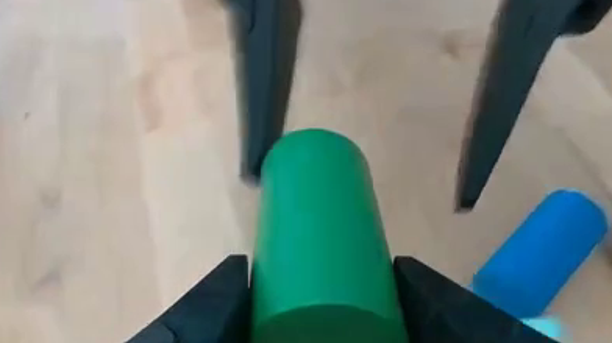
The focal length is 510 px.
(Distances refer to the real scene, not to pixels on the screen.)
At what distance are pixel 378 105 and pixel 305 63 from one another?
0.060 meters

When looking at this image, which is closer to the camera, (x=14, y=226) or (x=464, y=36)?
(x=14, y=226)

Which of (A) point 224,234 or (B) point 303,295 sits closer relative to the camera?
(B) point 303,295

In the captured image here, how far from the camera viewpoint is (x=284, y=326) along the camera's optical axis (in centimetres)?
8.3

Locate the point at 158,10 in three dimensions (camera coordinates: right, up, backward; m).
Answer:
(-0.111, 0.121, -0.379)

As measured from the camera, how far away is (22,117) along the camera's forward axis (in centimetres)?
31.3

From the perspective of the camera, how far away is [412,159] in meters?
0.288

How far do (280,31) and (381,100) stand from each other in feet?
0.604

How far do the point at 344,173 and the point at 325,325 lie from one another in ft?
0.139

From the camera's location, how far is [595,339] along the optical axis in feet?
0.738

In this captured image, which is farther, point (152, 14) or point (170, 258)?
point (152, 14)

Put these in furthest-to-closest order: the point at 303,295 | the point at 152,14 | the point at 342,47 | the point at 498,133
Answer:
1. the point at 152,14
2. the point at 342,47
3. the point at 498,133
4. the point at 303,295

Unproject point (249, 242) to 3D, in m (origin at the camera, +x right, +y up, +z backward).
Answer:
(-0.029, -0.036, -0.257)

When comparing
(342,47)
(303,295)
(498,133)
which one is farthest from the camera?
(342,47)

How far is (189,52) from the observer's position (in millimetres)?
348

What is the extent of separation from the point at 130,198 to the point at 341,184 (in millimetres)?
193

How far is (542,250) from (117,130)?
24.0 cm

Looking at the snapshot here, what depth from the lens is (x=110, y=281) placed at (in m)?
0.244

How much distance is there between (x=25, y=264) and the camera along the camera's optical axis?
250mm

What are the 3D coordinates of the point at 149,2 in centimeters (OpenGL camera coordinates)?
(-12.0, 12.8, -38.4)

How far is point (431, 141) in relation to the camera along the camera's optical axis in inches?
11.67

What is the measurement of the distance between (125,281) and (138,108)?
0.394ft

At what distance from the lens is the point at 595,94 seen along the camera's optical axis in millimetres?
317
